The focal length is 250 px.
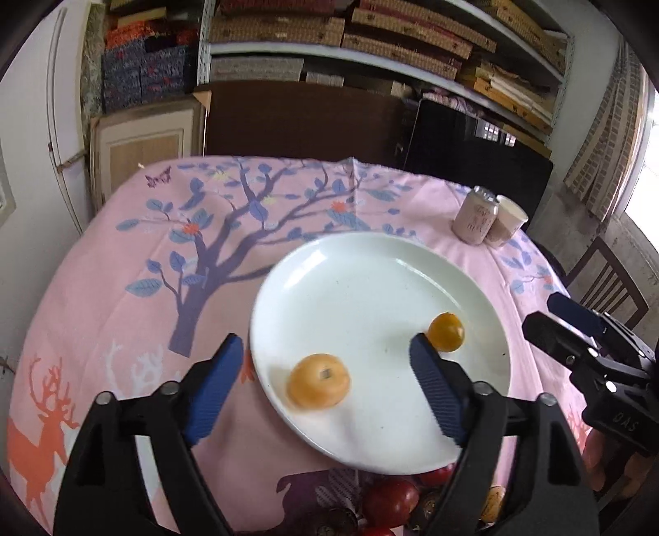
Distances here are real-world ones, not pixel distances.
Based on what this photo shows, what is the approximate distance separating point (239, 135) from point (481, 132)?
107.3 centimetres

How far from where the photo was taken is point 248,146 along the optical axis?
941mm

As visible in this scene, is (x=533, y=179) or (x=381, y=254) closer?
(x=381, y=254)

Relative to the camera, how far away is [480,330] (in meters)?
0.239

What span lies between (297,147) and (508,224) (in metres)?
0.883

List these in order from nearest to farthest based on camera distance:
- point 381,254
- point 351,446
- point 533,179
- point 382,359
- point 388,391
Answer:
point 351,446 < point 388,391 < point 382,359 < point 381,254 < point 533,179

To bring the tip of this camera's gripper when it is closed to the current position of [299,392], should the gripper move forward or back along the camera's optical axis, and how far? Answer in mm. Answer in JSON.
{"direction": "forward", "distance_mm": 23}

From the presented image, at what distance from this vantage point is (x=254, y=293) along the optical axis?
251 mm

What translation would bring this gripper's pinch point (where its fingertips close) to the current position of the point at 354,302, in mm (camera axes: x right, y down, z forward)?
(29, -3, 127)

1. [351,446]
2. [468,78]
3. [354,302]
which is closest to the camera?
[351,446]

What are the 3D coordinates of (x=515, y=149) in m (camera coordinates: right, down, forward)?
(0.964, -0.622, 0.902)

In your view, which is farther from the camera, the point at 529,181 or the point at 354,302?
the point at 529,181

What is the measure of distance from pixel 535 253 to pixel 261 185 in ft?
1.870

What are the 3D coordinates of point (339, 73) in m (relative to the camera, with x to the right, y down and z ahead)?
(0.061, -0.876, 0.871)

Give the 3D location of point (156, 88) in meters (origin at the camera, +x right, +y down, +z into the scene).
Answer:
(-0.784, -0.848, 0.738)

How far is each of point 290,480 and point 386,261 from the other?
25.0 centimetres

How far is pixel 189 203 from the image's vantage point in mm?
343

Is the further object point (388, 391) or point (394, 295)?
point (394, 295)

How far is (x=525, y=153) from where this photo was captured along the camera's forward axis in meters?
0.909

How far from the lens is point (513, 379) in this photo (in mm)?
216

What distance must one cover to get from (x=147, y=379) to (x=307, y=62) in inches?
46.81

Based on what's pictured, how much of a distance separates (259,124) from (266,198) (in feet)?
2.390

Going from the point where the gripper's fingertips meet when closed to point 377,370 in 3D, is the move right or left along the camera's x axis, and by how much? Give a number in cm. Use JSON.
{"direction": "right", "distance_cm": 4.6}

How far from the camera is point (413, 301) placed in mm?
272

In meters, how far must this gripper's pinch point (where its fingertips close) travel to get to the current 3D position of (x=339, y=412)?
0.087

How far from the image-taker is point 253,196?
382 millimetres

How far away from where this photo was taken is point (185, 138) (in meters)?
0.820
